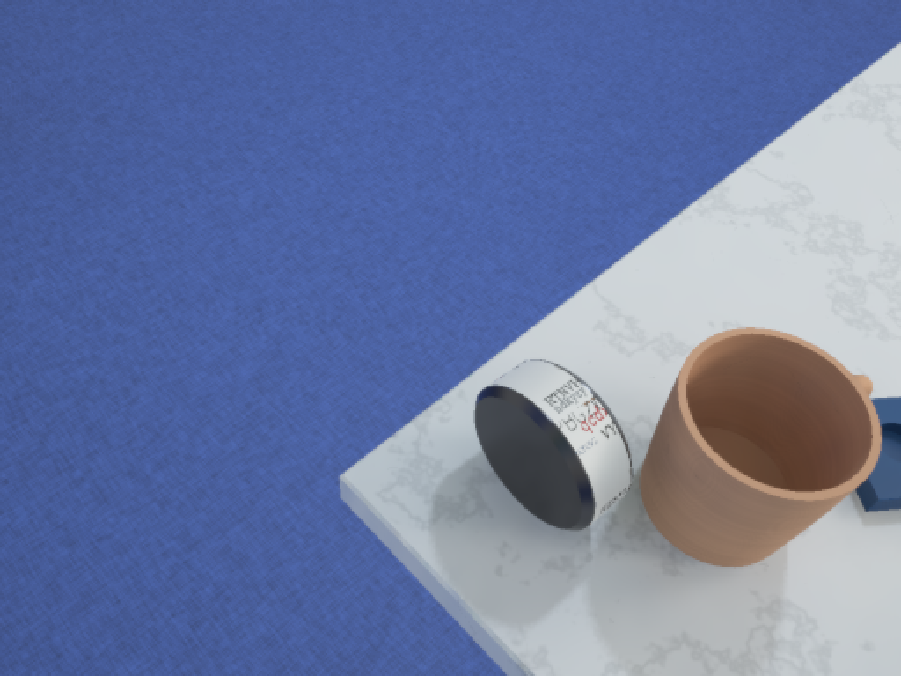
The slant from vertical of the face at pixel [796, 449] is 4 deg.
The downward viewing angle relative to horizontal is 53 deg.
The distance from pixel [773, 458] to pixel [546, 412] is 0.16 m.
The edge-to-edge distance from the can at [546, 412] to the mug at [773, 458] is 0.02 m.
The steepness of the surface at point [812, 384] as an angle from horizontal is 88 deg.
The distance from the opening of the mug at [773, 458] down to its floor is 0.08 m.
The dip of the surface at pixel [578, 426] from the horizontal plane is 19 deg.
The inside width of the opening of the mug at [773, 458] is 0.09 m.
